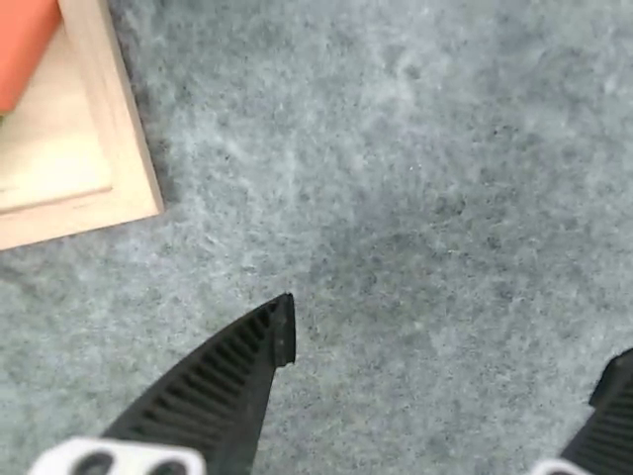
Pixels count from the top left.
| camera-to-surface at (101,324) distance | 14.6 cm |
| foreground pick, the surface at (117,432) vs the surface at (359,126) | the surface at (117,432) |
| straight-line distance the surface at (258,251) to the surface at (359,126) | 5.2 cm |
| nearer of the surface at (260,375) and the surface at (45,185) | the surface at (260,375) |
| straight-line distance the surface at (45,185) to the surface at (260,375) | 8.9 cm |
| range to the surface at (258,251) | 14.7 cm |
